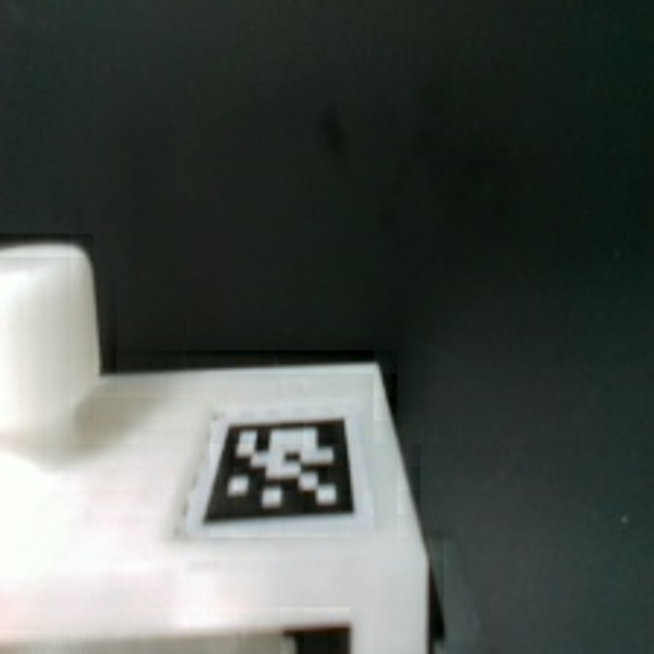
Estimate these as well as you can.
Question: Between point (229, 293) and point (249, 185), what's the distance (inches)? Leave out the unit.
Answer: 0.6

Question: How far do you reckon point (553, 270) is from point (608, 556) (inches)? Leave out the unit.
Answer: 1.7

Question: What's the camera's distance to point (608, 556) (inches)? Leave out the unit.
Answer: 4.4

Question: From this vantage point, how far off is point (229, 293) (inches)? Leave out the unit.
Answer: 4.0

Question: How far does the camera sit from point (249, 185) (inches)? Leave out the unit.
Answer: 3.9

